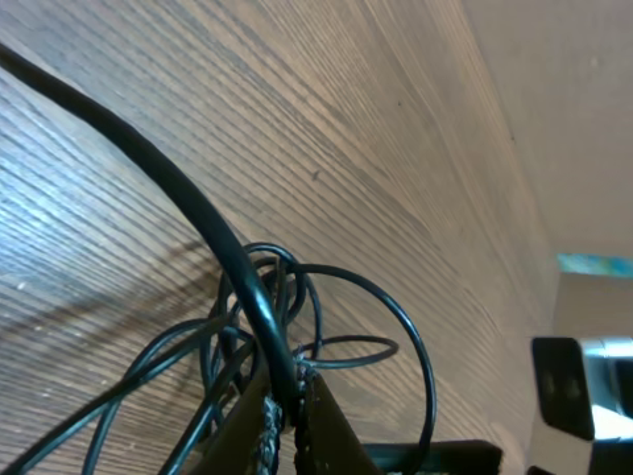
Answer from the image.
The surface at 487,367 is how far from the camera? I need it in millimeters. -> approximately 604 mm
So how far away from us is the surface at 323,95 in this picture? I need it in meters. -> approximately 0.309 m
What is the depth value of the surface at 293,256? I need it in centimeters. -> approximately 29.1 cm
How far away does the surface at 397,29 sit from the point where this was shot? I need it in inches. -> approximately 14.9 in
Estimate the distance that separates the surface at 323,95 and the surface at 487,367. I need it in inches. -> approximately 18.5 in
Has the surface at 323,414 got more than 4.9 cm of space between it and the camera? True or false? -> true
